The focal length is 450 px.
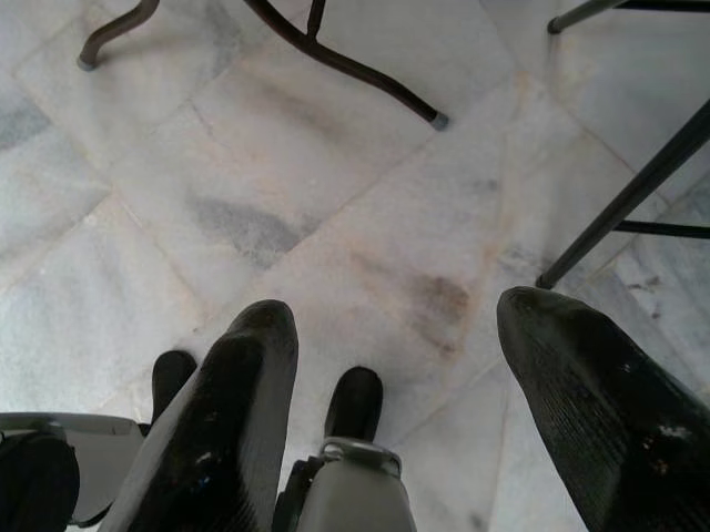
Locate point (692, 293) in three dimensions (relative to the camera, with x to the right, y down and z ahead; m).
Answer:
(0.492, 0.043, 0.649)

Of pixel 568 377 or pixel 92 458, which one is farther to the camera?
pixel 92 458

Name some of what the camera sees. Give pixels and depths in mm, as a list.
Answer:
- pale marble floor (334, 201): 703 mm

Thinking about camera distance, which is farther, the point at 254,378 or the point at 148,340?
the point at 148,340

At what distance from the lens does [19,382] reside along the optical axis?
0.690 meters

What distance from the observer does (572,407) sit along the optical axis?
0.232ft

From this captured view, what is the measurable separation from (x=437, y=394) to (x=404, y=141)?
391mm

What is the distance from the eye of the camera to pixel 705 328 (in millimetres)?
641

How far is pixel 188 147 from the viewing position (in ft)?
2.420

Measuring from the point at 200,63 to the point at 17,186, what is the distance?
1.222ft

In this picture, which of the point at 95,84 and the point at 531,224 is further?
the point at 95,84

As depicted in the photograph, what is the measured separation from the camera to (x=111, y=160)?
0.746m

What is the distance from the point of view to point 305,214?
702 millimetres

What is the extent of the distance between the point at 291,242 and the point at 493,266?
30.9 cm

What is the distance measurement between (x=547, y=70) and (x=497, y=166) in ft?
0.609

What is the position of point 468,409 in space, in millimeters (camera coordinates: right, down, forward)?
(163, 210, 641)

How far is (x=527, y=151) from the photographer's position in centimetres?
69.7

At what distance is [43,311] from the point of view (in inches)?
27.86
